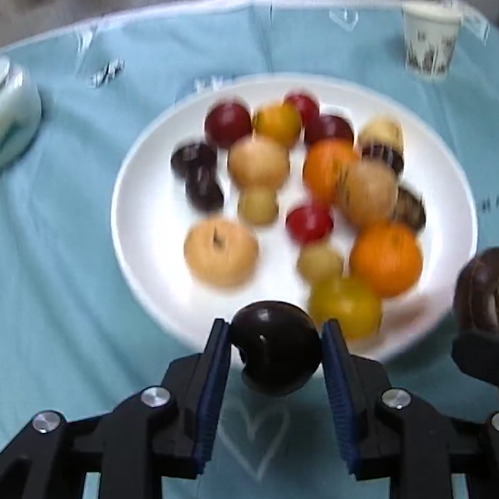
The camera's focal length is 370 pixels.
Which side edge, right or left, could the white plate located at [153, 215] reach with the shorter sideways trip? Left
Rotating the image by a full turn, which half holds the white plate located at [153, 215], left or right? Left
